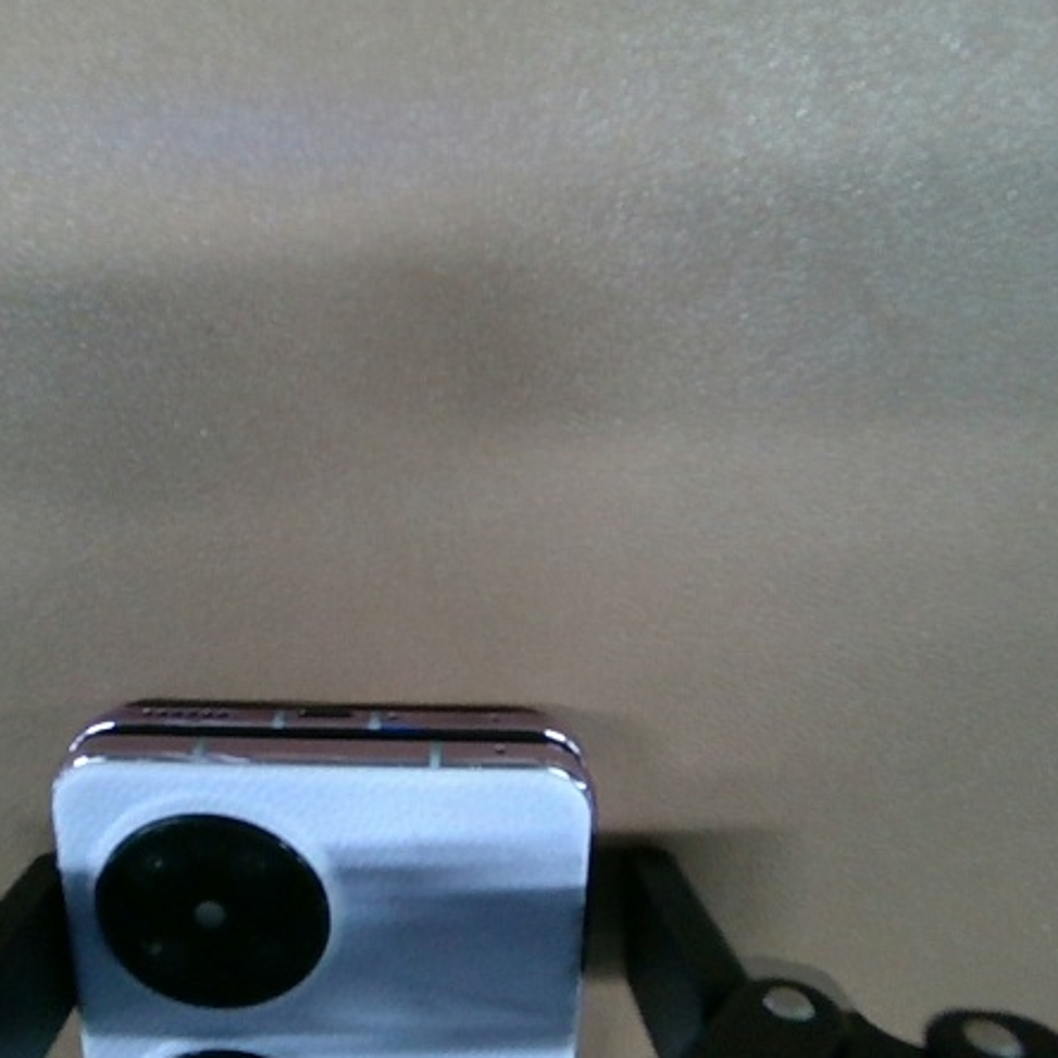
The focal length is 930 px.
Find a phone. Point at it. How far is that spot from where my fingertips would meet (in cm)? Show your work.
Where the fingertips would meet: at (355, 868), depth ~ 16.4 cm
Phone: at (322, 909), depth ~ 11.9 cm
Ahead = object depth - fingertip depth = 11.9 - 16.4 = -4.5 cm
Right of the fingertips ~ -0.1 cm
Down from the fingertips ~ -1.1 cm
Total distance = sqrt(ahead**2 + right**2 + down**2) = sqrt((-4.5)**2 + (-0.1)**2 + (-1.1)**2) = 4.6 cm
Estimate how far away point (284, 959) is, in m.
0.121
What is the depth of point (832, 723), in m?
0.129
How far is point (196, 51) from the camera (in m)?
0.106
